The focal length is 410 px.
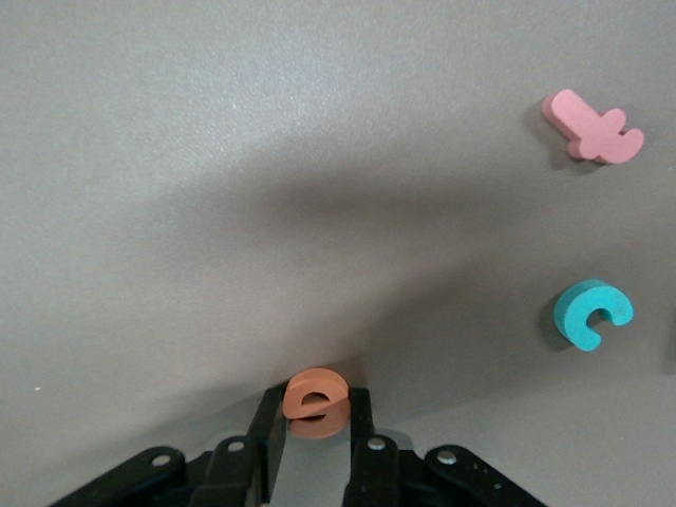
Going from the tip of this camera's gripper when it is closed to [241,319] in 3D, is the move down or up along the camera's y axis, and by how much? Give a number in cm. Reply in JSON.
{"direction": "up", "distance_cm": 4.0}

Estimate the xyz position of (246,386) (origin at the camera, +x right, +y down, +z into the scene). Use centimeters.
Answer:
(-3.6, 4.8, 15.3)

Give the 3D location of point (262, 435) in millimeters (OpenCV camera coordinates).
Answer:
(-24, 55, 125)

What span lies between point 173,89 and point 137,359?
9.5 centimetres

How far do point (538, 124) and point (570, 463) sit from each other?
13.6cm

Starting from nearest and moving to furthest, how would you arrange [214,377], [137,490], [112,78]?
[137,490]
[112,78]
[214,377]

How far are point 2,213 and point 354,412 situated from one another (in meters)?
0.14

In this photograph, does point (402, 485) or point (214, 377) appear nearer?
point (402, 485)

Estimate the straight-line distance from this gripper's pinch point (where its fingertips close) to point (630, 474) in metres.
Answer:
0.13

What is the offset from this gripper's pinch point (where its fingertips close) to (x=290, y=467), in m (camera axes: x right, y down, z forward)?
(-0.010, 0.021, -0.002)

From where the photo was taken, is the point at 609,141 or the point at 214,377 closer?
the point at 609,141

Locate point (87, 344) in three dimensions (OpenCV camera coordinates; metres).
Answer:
(-0.092, 0.031, 0.147)

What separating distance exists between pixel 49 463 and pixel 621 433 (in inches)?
8.97

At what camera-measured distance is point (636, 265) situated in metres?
0.15

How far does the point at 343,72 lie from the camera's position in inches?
5.04

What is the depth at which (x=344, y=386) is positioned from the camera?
149 millimetres

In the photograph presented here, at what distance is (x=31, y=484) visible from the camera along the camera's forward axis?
0.16m

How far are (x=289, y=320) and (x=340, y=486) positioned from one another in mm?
75

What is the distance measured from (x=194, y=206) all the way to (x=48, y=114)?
0.172ft

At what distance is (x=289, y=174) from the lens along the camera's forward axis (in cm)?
13.5

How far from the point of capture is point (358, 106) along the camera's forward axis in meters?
0.13

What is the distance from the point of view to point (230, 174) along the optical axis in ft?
0.44

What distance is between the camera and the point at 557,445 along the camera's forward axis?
16.5 centimetres

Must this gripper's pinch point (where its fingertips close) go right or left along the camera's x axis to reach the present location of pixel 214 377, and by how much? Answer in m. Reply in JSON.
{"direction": "left", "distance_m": 0.037}

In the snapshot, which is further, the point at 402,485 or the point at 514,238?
the point at 514,238

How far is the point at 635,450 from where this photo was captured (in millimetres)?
167

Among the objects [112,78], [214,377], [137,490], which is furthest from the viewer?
[214,377]
